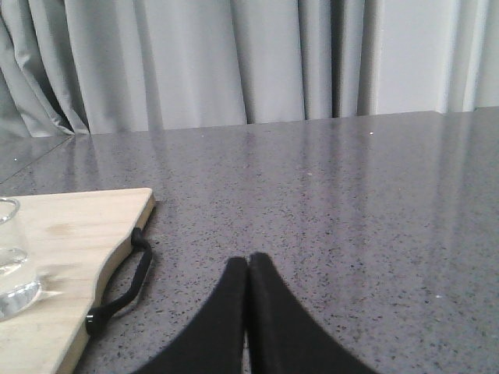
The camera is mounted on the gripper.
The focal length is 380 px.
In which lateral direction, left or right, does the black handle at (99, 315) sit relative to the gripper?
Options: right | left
left
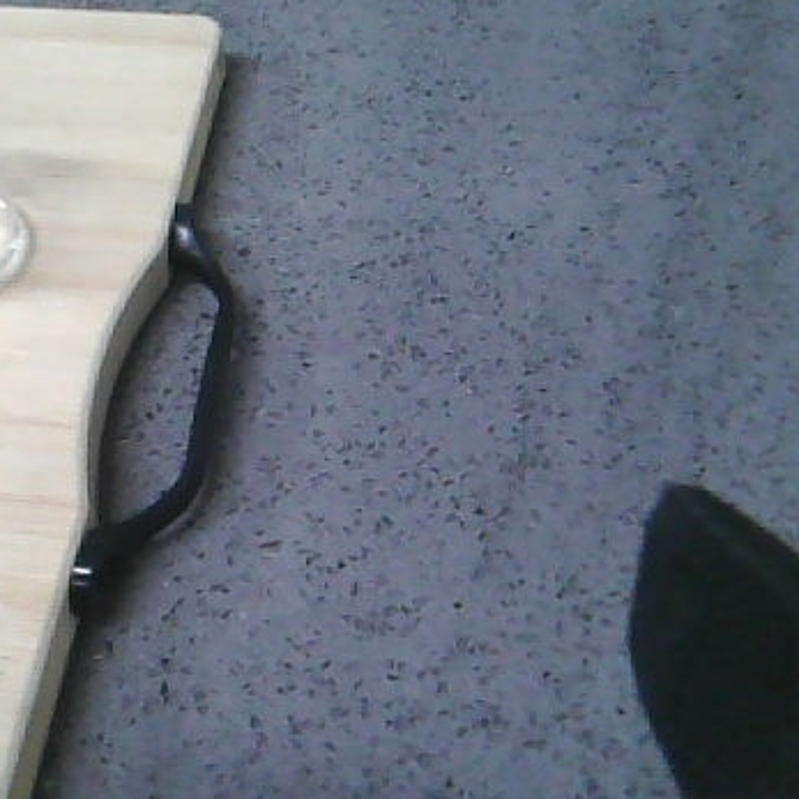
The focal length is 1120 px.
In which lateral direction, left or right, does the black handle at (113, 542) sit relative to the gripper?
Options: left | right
left
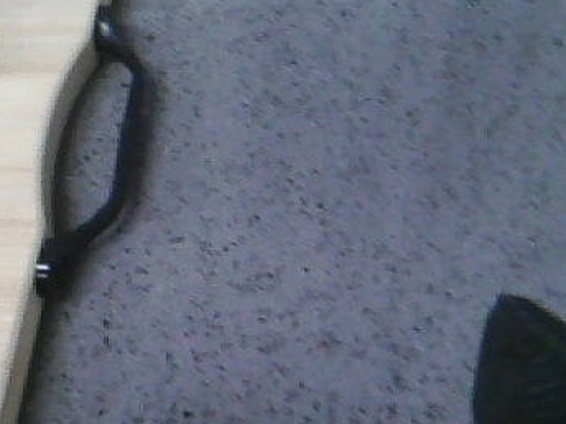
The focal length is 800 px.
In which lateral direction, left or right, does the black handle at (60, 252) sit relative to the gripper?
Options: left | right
left
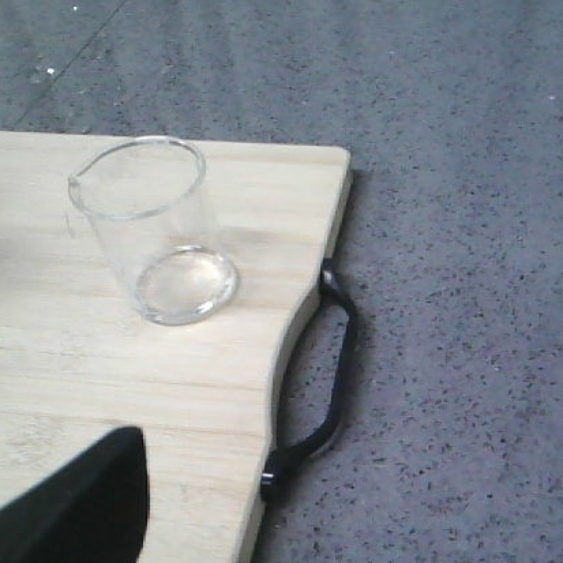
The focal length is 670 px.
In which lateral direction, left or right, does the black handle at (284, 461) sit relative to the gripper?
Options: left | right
left
